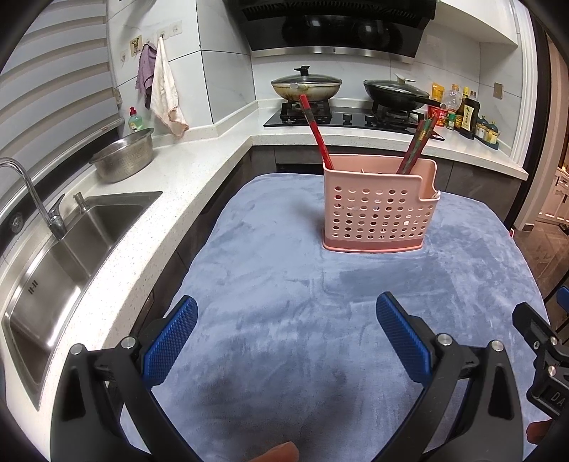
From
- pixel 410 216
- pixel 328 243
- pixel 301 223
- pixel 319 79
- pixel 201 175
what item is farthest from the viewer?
pixel 319 79

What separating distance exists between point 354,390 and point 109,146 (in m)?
1.022

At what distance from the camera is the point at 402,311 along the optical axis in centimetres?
8.5

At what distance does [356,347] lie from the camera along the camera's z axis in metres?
0.228

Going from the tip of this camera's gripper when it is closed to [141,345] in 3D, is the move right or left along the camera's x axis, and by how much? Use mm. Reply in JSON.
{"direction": "left", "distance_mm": 56}

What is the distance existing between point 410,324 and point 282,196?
0.439m

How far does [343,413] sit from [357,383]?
1.57 inches

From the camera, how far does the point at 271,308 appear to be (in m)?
0.283

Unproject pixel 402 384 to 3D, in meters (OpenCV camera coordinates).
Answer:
(0.136, 0.180, 0.180)

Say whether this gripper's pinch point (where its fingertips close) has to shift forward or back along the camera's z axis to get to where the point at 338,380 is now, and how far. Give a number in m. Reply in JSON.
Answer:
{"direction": "forward", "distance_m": 0.069}

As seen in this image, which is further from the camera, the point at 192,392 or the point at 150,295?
the point at 150,295

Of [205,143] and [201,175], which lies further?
[205,143]

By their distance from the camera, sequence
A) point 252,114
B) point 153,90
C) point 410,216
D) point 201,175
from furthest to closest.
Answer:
point 252,114
point 153,90
point 201,175
point 410,216

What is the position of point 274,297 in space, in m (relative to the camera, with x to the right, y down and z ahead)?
(-0.015, 0.094, 0.297)

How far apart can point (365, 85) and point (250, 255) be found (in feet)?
3.053

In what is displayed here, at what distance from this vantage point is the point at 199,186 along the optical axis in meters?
0.466

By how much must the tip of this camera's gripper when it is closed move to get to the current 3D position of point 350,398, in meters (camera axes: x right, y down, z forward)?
(0.072, 0.152, 0.050)

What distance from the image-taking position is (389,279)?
297 millimetres

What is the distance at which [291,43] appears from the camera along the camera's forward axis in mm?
825

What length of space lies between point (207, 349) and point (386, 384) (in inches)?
8.78

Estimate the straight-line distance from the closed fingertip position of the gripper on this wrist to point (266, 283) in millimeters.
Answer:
193

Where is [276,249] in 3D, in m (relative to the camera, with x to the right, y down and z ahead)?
(-0.015, 0.032, 0.369)

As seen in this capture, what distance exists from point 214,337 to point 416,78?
1.462 metres

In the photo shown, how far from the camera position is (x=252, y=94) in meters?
1.082

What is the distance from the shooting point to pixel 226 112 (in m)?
0.803

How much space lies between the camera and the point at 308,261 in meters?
0.343

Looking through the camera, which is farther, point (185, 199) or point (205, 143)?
point (205, 143)
